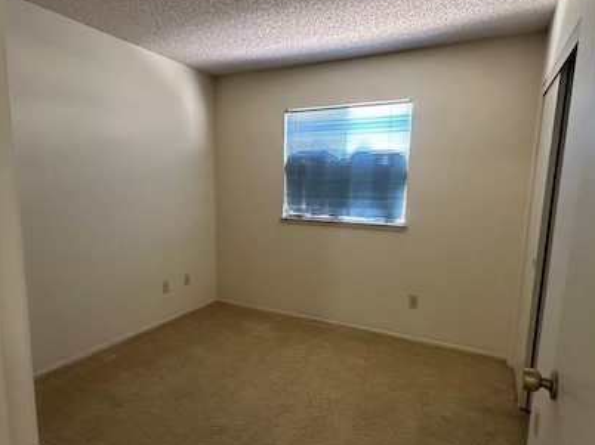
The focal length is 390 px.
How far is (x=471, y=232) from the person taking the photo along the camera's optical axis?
3046 millimetres

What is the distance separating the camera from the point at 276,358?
2.90m

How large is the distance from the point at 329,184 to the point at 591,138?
2.84m

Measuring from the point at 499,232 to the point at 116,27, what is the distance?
314 centimetres

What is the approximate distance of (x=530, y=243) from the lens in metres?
2.60

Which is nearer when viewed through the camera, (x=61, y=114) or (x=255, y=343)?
(x=61, y=114)

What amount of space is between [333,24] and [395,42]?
0.59m

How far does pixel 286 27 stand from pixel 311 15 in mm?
244

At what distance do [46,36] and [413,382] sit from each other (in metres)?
3.29

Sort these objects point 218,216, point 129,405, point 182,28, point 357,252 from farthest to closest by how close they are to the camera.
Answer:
1. point 218,216
2. point 357,252
3. point 182,28
4. point 129,405

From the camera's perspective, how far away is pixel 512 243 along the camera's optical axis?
293cm

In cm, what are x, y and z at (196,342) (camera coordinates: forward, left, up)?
(314, 85, -100)

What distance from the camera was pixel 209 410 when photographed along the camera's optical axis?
2218mm

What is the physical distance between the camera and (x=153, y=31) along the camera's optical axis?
9.05 feet

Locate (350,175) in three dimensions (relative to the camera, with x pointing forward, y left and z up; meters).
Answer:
(3.50, -0.46, 0.42)

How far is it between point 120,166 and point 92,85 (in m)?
0.61

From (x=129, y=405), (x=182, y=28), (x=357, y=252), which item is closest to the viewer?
(x=129, y=405)

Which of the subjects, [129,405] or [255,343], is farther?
[255,343]

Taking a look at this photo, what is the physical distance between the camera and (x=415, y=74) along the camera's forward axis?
10.3 feet

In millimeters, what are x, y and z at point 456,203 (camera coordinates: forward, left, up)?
(3083, -1232, 142)

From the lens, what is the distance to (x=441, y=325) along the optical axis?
10.4 feet

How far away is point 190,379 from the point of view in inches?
101

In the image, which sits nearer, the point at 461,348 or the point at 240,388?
the point at 240,388
